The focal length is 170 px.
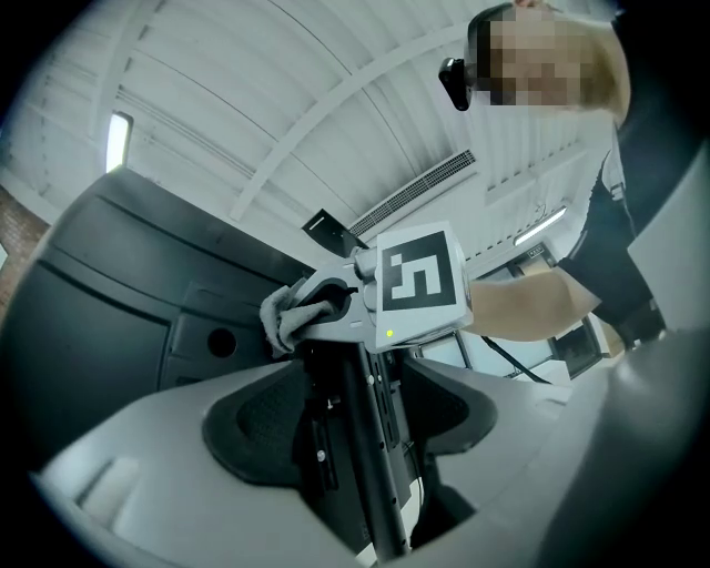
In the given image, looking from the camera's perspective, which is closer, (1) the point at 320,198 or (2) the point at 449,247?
(2) the point at 449,247

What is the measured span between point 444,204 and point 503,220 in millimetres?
1796

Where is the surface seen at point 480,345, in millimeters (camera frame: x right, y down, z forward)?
(2574, 1313, 2796)

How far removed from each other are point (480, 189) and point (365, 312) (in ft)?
6.32

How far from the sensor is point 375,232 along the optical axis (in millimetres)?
1689

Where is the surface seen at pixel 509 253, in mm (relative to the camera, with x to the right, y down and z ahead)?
(3232, -564, 2715)

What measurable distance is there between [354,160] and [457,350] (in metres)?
3.73

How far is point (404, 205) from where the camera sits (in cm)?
141.5

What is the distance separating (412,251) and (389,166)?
165.1 cm

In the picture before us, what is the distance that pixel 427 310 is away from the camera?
97 mm

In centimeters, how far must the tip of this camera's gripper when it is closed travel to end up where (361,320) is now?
5.1

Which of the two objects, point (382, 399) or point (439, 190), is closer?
point (382, 399)

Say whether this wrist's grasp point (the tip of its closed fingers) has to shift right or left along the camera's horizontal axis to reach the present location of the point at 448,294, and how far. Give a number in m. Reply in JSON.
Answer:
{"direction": "right", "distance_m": 0.048}

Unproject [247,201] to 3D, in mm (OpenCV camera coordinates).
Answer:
(-930, -703, 1265)

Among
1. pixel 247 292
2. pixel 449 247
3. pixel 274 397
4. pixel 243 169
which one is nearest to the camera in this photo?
pixel 274 397

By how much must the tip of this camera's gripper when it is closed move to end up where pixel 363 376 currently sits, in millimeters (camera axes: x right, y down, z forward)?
(6, 79, 103)

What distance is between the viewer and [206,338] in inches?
5.16

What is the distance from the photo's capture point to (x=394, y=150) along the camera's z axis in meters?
1.24

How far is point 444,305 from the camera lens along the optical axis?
92mm

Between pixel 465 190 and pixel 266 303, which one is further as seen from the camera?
pixel 465 190

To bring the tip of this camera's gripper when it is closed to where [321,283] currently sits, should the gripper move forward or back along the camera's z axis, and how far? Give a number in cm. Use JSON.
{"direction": "forward", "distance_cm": 8.2}

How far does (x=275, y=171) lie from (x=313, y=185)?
36.0 centimetres

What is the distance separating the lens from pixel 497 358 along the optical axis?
2504mm

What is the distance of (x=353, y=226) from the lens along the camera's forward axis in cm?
163.3

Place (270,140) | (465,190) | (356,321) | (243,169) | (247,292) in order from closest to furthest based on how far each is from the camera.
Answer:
(356,321)
(247,292)
(270,140)
(243,169)
(465,190)

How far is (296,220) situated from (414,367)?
1874 mm

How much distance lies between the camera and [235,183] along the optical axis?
3.950 ft
